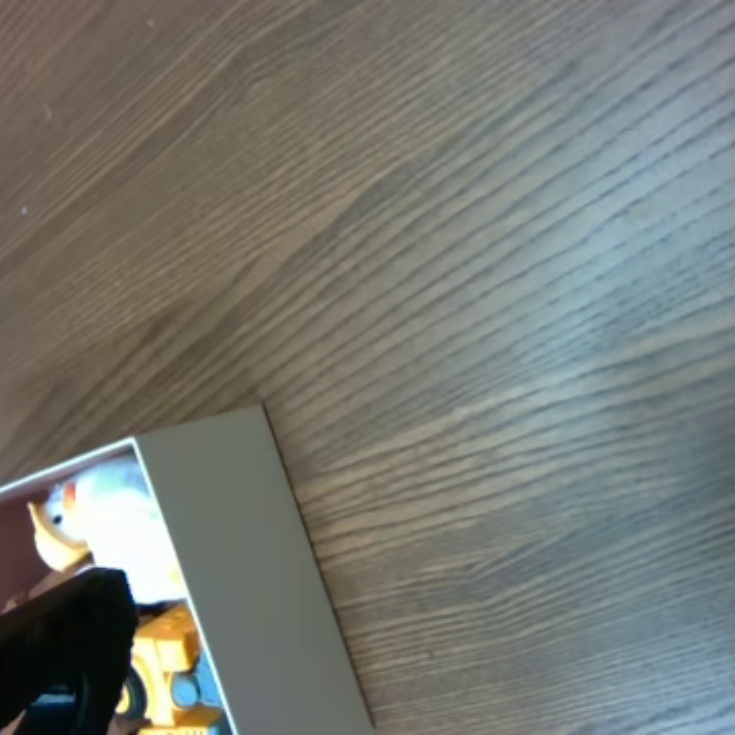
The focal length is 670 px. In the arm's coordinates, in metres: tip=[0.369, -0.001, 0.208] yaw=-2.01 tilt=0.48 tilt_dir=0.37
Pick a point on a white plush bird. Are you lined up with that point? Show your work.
White plush bird: at (96, 519)
Spot straight below the gripper: (609, 396)
Offset right in the image: about -0.245 m
Offset up in the image: about -0.070 m
Image right, in the arm's axes = (cos(yaw), sin(yaw)) = (cos(-2.01), sin(-2.01)) = (-0.425, -0.905)
Image up, in the arm's axes = (-sin(yaw), cos(yaw)) = (0.905, -0.425)
Move = offset right * image right + offset up * image up = -0.245 * (-0.425, -0.905) + (-0.070) * (0.905, -0.425) = (0.041, 0.251) m
Target = tip + move = (0.369, -0.001) + (0.041, 0.251) = (0.410, 0.250) m
Length of the move = sqrt(0.041^2 + 0.251^2) = 0.254 m
Lined up (within 0.02 m)? 0.254 >= 0.02, so no
